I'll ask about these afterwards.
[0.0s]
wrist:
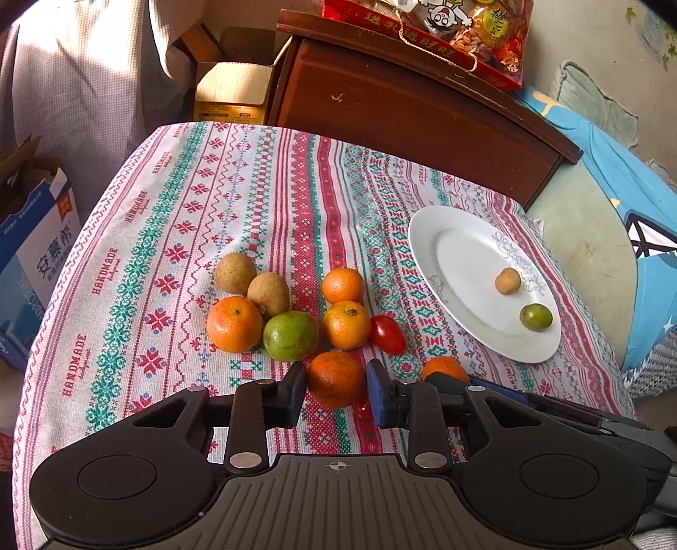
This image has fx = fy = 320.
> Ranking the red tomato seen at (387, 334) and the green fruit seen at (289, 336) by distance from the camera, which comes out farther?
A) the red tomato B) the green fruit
A)
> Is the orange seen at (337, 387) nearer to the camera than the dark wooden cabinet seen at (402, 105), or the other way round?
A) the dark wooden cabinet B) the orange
B)
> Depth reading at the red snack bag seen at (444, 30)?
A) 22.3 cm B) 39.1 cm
B)
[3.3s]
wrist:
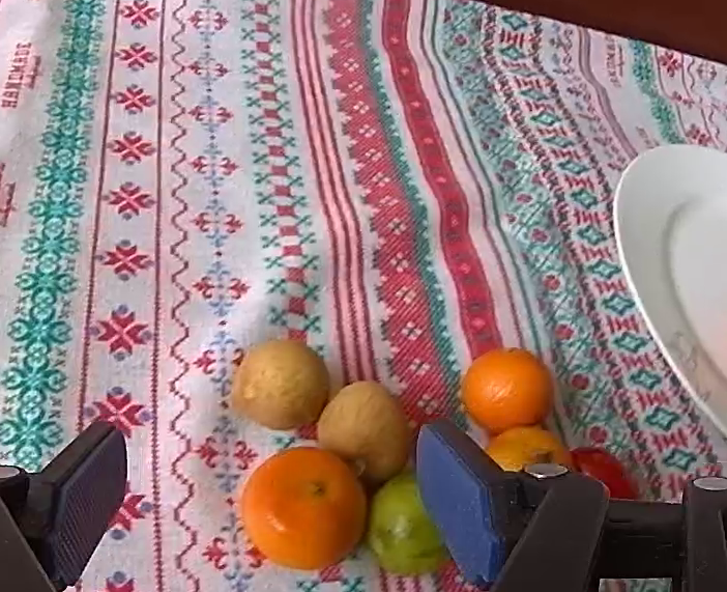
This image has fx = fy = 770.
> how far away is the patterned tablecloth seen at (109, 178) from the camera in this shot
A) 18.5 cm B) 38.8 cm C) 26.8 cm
C)
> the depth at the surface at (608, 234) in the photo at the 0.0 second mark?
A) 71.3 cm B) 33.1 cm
B)
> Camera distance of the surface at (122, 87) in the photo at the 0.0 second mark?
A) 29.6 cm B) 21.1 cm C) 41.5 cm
A)
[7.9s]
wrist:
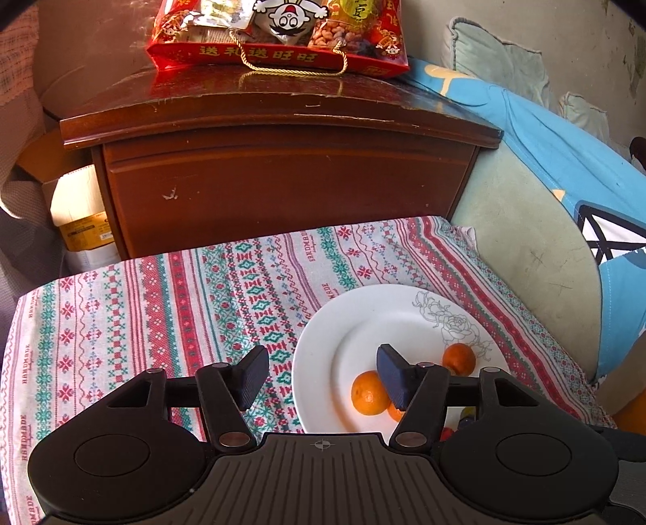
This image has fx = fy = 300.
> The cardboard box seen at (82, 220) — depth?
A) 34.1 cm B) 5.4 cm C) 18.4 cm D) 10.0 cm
A)
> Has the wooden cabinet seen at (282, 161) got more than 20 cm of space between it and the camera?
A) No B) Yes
B)
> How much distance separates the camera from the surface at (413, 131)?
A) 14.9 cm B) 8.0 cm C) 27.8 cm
C)
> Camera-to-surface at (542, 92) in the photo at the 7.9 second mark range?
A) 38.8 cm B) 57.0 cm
B)
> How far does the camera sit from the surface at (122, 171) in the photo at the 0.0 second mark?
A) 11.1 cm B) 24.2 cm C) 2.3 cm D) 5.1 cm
B)
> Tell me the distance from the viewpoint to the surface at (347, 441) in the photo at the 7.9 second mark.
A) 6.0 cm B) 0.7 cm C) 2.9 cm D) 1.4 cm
A)
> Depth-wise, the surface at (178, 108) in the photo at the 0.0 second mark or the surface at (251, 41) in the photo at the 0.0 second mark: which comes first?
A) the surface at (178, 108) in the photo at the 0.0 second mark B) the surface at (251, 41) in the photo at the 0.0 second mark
A)
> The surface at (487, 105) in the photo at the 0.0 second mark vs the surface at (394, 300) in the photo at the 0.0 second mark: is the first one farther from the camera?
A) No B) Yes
B)
